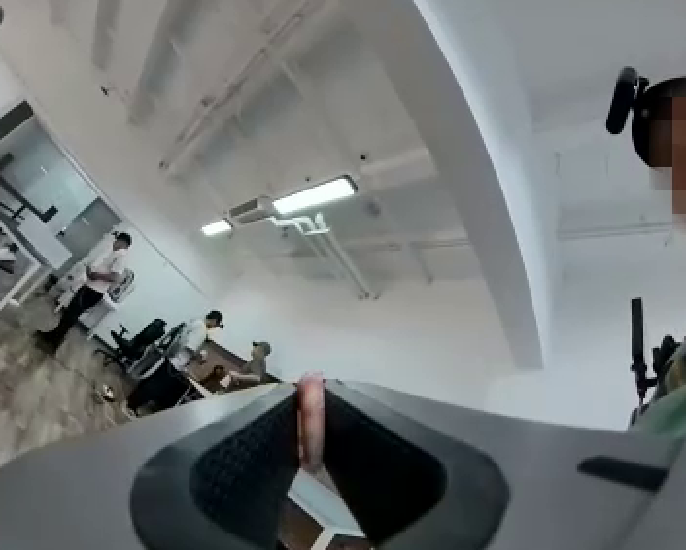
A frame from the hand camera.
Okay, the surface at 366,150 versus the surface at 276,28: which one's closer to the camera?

the surface at 276,28

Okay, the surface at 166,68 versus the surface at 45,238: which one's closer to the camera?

the surface at 45,238

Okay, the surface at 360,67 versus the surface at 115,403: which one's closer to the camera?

the surface at 360,67

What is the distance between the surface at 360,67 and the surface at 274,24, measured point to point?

89 centimetres

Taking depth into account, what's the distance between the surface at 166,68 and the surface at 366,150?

343 centimetres

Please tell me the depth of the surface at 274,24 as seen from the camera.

201 centimetres

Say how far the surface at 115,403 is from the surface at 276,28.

449 centimetres

